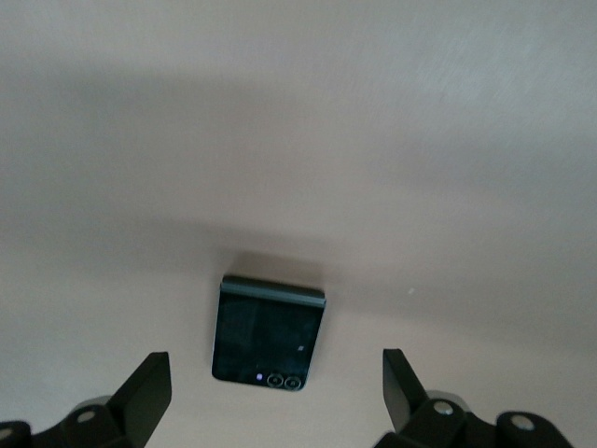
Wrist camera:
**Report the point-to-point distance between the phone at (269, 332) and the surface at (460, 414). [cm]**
Approx. 16.0 cm

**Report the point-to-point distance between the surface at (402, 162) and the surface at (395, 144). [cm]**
Approx. 1.2 cm

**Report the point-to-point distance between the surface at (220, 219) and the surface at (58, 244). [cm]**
Approx. 11.0 cm

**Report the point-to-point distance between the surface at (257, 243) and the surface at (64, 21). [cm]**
Approx. 16.2 cm

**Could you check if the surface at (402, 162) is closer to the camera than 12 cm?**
No

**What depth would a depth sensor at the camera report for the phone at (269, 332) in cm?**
Approx. 24.4 cm

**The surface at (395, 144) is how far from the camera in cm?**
Approx. 21.5 cm

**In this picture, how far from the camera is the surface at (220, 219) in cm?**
Approx. 23.2 cm

